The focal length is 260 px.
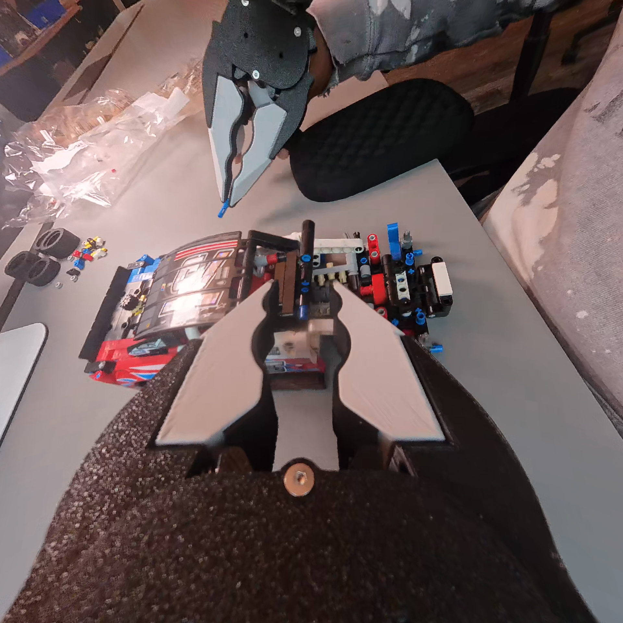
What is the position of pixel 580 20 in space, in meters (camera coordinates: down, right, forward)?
(-1.388, 1.287, 1.249)

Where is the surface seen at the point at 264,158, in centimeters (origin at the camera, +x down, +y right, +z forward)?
(-14.7, -4.5, 25.0)

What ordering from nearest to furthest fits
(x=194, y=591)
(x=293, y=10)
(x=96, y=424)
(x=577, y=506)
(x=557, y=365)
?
(x=194, y=591), (x=577, y=506), (x=557, y=365), (x=293, y=10), (x=96, y=424)

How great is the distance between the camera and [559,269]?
0.154m

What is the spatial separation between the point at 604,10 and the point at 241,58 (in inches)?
83.84

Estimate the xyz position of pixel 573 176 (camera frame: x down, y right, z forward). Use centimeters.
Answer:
(-8.1, 15.6, 15.6)

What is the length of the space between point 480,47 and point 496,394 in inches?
81.80

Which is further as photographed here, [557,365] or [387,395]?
[557,365]

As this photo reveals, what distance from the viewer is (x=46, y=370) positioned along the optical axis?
0.292 meters

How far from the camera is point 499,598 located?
1.52 inches

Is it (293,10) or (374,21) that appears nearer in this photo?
(293,10)

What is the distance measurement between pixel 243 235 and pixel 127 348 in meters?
0.163

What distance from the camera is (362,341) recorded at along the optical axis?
0.094 meters

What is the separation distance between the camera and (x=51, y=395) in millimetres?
271

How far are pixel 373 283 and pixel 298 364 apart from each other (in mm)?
77

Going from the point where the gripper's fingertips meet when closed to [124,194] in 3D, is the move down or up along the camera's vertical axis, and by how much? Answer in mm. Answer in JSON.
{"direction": "up", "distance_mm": 177}

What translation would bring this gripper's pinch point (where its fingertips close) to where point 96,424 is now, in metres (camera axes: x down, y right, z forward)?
(0.117, -0.195, 0.084)

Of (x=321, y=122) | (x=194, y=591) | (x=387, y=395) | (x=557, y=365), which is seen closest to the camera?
(x=194, y=591)

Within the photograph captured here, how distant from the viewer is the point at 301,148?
301 millimetres

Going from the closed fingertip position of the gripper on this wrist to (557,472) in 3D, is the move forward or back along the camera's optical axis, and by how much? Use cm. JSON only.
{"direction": "back", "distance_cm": 1.8}

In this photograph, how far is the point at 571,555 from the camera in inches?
4.75

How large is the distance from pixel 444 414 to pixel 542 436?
12.4cm

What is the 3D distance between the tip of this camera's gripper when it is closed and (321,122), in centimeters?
26.0

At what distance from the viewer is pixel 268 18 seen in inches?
8.00

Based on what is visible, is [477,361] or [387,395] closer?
[387,395]

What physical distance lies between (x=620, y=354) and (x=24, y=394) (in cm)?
49.5

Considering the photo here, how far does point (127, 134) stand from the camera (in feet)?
1.395
